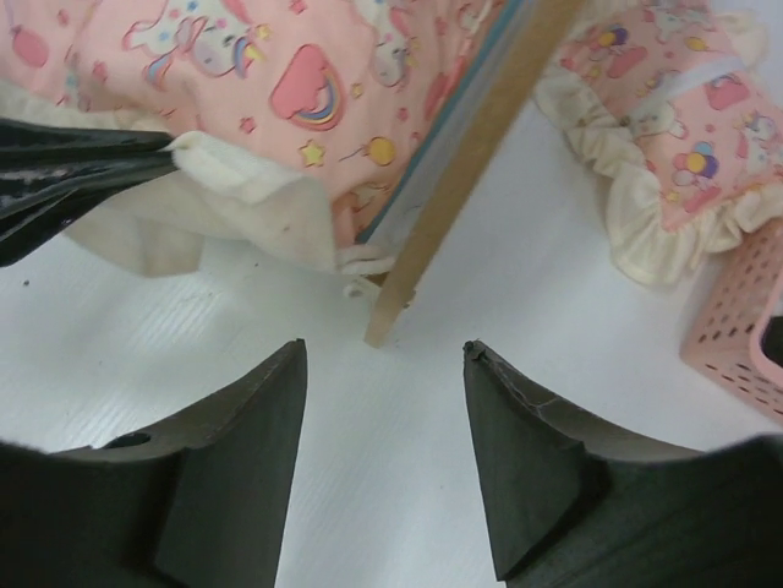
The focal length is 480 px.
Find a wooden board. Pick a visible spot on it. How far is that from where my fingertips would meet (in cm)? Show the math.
Where the fingertips would meet: at (385, 349), depth ≈ 14.9 cm
Wooden board: at (551, 18), depth ≈ 13.2 cm
Ahead = object depth − fingertip depth = 13.2 − 14.9 = -1.7 cm
Right of the fingertips ≈ 4.6 cm
Down from the fingertips ≈ -9.4 cm
Distance = √(ahead² + right² + down²) = √((-1.7)² + 4.6² + (-9.4)²) = 10.6 cm
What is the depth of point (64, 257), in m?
0.352
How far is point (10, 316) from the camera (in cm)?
34.1
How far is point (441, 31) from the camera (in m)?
0.245
